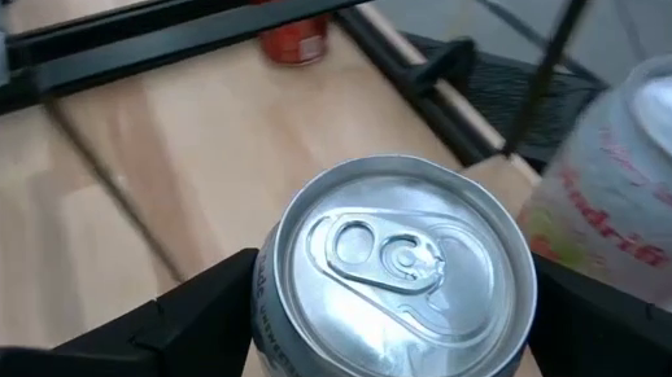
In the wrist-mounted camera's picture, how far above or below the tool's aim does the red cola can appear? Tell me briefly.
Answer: Estimate: 5.1cm up.
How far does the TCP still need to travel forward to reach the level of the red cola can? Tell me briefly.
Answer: Estimated 28.0cm.
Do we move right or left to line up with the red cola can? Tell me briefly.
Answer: My answer: left.
